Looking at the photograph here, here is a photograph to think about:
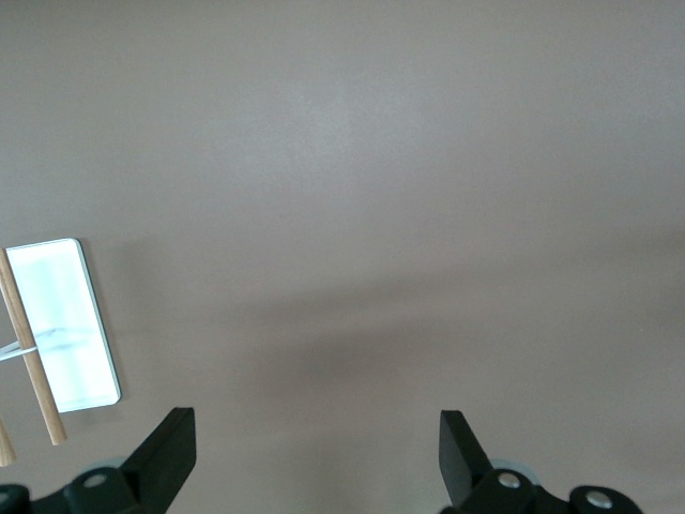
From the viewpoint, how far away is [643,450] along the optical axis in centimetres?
59.5

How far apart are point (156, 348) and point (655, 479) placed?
743 millimetres

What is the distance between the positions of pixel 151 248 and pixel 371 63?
0.38m

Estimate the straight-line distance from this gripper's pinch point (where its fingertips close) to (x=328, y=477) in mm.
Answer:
509

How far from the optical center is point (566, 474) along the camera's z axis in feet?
1.97

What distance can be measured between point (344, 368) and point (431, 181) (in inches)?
11.06

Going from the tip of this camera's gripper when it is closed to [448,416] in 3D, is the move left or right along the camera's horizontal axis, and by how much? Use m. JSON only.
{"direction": "right", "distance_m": 0.046}

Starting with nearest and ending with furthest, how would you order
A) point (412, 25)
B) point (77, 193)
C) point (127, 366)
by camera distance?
point (412, 25) → point (77, 193) → point (127, 366)

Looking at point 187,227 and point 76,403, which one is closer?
point 187,227

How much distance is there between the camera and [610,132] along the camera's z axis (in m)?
0.53

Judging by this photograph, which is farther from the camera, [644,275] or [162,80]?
[644,275]

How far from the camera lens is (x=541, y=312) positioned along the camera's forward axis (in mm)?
565

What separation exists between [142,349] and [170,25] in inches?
16.81

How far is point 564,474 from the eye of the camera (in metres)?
0.60

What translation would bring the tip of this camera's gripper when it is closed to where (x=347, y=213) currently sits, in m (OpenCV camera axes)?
(0.012, -0.125, 0.381)

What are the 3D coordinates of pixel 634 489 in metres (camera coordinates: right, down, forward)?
(0.424, 0.335, 0.605)

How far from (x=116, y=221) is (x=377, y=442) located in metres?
0.47

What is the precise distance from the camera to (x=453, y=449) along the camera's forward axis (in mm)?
130

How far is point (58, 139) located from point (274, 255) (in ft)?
1.04

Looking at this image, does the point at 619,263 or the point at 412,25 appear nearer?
the point at 412,25

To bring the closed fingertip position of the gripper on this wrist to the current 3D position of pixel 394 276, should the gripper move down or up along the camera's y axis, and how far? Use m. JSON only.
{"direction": "up", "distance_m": 0.042}

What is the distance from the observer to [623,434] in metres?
0.59

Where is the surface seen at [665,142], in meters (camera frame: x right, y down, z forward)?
(0.411, -0.153, 0.529)

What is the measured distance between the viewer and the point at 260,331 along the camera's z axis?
0.57 m

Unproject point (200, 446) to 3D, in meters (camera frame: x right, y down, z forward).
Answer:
(-0.211, 0.268, 0.599)

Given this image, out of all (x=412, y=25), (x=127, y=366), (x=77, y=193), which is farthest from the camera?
(x=127, y=366)

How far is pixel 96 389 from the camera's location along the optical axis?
1.920ft
